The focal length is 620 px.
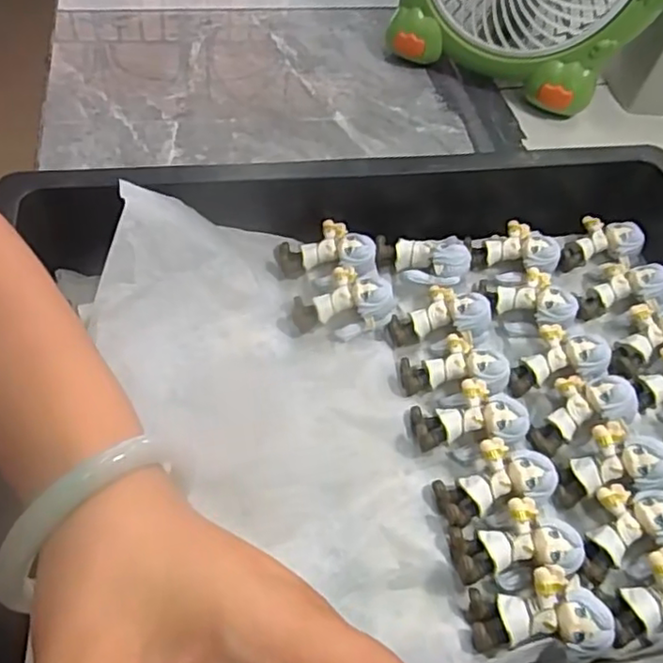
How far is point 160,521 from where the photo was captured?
0.166 meters

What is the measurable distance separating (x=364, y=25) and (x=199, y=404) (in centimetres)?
48.6

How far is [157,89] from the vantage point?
0.551m

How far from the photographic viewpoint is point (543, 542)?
0.318m

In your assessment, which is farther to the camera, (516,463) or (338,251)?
(338,251)

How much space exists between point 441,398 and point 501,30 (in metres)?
0.387

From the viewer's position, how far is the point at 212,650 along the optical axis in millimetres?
147

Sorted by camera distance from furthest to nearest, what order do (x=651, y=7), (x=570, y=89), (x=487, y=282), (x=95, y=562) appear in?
(x=570, y=89) > (x=651, y=7) > (x=487, y=282) > (x=95, y=562)

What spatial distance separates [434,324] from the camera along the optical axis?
395 mm

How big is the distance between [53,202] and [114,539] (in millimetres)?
260

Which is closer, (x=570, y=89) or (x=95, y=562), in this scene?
(x=95, y=562)

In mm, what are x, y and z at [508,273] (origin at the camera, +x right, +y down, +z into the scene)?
(121, -41, 432)

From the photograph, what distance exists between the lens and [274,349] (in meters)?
0.379

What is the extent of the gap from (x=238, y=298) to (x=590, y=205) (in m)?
0.266

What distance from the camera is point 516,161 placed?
0.414 m

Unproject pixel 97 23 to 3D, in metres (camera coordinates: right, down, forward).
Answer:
(-0.239, -0.315, 0.597)

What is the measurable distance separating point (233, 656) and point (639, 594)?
24.9 centimetres

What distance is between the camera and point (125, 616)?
14.7 cm

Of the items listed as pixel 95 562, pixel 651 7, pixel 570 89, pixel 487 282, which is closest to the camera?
pixel 95 562

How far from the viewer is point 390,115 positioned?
57.2 centimetres

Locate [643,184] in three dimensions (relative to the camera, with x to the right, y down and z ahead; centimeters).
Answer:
(21.6, -10.3, 43.6)

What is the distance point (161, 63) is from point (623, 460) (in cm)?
50.7

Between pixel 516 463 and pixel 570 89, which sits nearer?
pixel 516 463
